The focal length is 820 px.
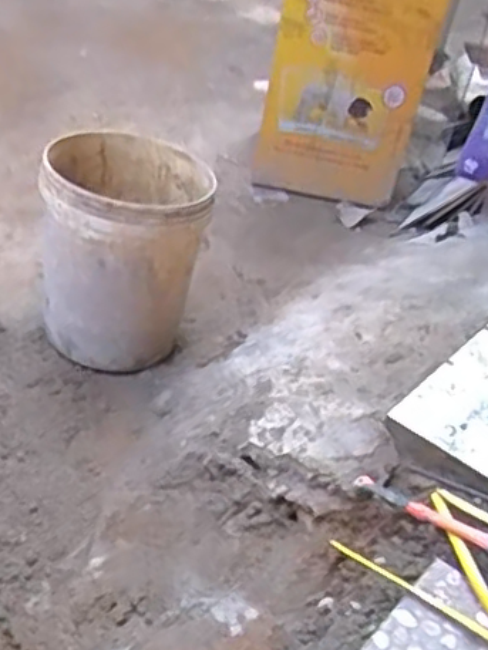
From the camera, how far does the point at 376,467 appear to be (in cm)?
134.5

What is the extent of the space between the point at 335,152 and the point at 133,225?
1.126 meters

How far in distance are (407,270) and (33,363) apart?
3.009ft

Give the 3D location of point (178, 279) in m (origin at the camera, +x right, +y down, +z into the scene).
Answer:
(-0.127, -0.086, 1.623)

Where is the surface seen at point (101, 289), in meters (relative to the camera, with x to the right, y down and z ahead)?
(-0.267, -0.064, 1.565)

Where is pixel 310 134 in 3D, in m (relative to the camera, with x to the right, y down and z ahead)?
(0.196, -0.547, 2.439)

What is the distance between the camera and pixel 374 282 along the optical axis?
197.2 centimetres

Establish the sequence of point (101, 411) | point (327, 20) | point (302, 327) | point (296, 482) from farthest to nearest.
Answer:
point (327, 20), point (302, 327), point (101, 411), point (296, 482)

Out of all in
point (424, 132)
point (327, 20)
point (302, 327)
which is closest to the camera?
point (302, 327)

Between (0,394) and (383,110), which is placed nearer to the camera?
(0,394)

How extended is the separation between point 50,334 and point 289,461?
620 millimetres

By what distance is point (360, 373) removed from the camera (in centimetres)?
153.4

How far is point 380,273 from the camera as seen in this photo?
2.016 m

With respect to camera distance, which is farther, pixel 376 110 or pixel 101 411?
pixel 376 110

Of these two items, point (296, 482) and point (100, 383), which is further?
point (100, 383)

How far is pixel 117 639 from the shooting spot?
1.152 meters

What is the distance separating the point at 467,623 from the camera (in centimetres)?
111.6

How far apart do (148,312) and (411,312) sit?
1.897 ft

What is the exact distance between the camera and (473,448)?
4.325 ft

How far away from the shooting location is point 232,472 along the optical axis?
4.619 feet

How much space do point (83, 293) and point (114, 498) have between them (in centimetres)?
40.6

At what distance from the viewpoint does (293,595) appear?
4.001 feet

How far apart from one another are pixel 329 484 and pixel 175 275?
523mm
